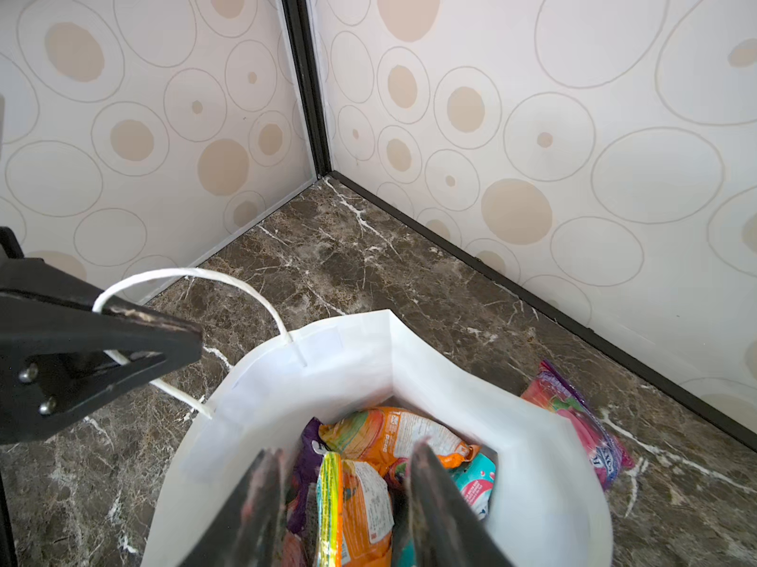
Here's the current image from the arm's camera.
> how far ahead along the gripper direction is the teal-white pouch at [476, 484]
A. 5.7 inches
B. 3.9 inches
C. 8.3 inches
B.
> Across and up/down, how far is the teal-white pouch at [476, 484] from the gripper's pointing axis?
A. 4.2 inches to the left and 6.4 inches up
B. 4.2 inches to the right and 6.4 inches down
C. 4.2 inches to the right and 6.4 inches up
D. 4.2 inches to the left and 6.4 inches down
B.
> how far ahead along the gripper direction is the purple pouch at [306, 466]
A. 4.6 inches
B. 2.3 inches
A.
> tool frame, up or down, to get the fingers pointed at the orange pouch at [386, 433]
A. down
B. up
A.
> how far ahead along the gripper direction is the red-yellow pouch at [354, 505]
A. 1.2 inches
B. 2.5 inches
B.
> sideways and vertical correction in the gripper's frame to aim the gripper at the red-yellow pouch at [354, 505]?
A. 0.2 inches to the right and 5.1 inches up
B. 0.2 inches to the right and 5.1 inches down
B.
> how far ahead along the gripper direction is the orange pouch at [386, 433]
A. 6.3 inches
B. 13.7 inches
A.
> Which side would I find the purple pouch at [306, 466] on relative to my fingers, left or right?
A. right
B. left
B.
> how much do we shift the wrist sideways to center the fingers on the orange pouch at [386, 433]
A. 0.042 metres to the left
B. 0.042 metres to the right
B.
